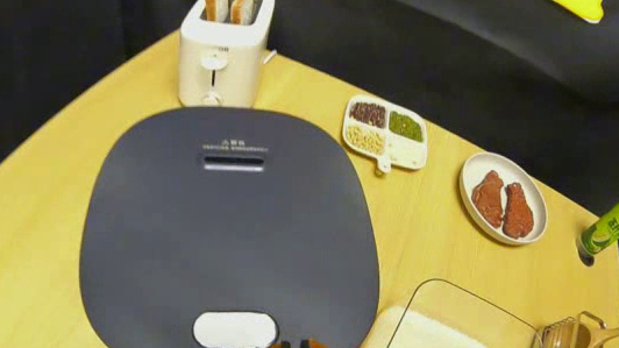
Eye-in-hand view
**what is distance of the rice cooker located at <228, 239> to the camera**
22.4 centimetres

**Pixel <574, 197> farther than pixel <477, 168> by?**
19.8 centimetres

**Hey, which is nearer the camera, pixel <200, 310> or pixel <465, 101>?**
pixel <200, 310>

